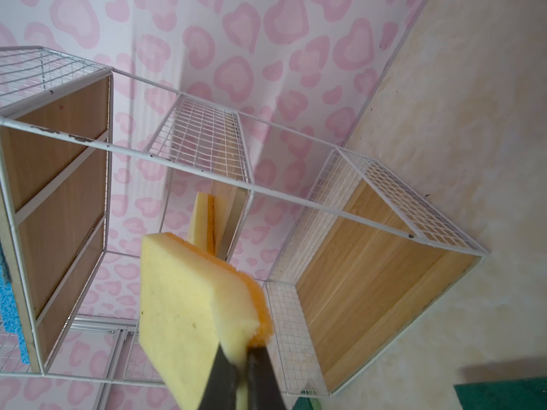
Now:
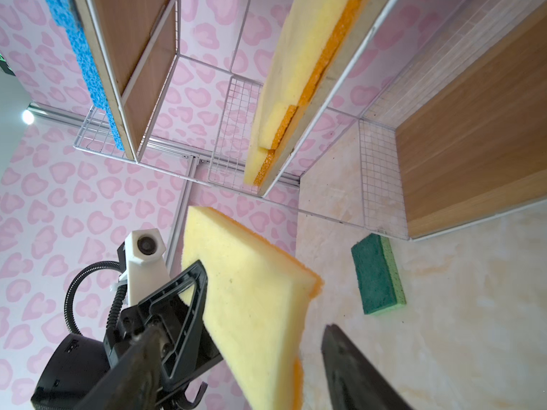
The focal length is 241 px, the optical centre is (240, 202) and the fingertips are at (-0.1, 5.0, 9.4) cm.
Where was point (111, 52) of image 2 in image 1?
[32, 288]
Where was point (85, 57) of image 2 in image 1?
[6, 298]
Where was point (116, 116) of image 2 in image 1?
[27, 336]
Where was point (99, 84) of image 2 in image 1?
[16, 314]
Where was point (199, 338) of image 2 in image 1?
out of view
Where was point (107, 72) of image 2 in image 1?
[26, 305]
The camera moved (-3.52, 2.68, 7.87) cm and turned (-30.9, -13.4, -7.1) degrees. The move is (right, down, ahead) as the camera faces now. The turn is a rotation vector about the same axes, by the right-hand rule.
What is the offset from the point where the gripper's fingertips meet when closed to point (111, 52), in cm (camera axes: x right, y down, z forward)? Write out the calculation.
Match in image 1: (32, 288)
Lens distortion: small, but non-square pixels can throw off triangulation
Estimated depth ~ 18.2 cm
Right of the camera ~ -9.7 cm
Down from the camera ~ -10.6 cm
From the fingertips = (right, down, depth) - fingertips = (-9.7, -10.6, 18.2) - (-0.1, 5.0, 9.4) = (-9.6, -15.6, 8.8) cm
Between the fingers? no
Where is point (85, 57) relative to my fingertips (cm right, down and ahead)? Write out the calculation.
Match in image 1: (6, 298)
Lens distortion: small, but non-square pixels can throw off triangulation
Estimated depth ~ 18.2 cm
Right of the camera ~ -11.7 cm
Down from the camera ~ -10.2 cm
From the fingertips = (right, down, depth) - fingertips = (-11.7, -10.2, 18.2) - (-0.1, 5.0, 9.4) = (-11.6, -15.2, 8.8) cm
Between the fingers? no
